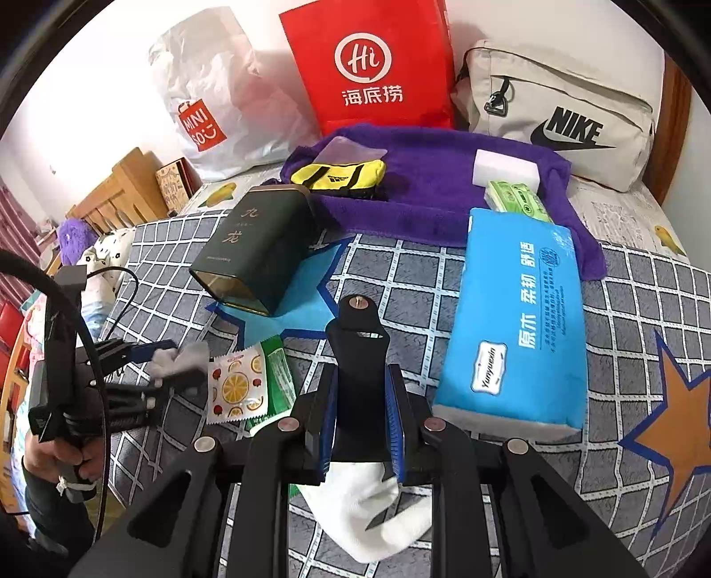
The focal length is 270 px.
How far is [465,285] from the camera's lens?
0.16m

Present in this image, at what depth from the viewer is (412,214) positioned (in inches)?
9.19

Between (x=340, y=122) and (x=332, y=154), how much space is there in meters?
0.10

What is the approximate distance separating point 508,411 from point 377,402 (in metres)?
0.07

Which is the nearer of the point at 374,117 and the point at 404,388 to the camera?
the point at 404,388

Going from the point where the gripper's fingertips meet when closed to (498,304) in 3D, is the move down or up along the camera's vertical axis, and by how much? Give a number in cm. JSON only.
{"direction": "up", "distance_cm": 3.5}

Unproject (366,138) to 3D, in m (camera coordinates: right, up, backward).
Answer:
(0.008, 0.253, -0.368)

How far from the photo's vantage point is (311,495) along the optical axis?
124 mm

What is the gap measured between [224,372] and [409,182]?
0.29 m

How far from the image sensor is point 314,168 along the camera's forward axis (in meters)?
0.31

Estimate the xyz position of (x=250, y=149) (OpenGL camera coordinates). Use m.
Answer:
(-0.186, 0.257, -0.380)

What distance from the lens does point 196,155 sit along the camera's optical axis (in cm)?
39.0

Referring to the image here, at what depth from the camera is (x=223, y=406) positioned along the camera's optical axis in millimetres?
192

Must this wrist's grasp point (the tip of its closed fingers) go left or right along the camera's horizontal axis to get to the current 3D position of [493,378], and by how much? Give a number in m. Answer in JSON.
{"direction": "right", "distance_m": 0.065}

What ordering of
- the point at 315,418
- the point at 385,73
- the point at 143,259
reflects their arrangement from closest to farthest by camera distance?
the point at 315,418
the point at 385,73
the point at 143,259

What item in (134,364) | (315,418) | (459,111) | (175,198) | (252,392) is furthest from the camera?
(175,198)

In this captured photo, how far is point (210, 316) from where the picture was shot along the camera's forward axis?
0.26m

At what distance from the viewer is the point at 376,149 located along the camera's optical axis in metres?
0.37

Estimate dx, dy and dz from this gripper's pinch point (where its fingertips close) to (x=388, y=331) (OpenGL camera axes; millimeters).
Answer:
(20, 14, -82)

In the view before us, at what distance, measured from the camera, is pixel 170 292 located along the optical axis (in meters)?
0.30

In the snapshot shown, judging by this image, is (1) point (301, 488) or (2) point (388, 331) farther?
(2) point (388, 331)

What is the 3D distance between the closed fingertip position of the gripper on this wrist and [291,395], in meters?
0.09

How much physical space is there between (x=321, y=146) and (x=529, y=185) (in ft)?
0.96

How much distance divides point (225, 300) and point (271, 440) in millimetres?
220

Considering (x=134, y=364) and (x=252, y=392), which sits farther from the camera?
(x=134, y=364)

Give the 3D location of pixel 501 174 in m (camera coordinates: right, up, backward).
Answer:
(0.160, 0.146, -0.257)

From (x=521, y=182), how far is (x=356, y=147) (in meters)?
0.24
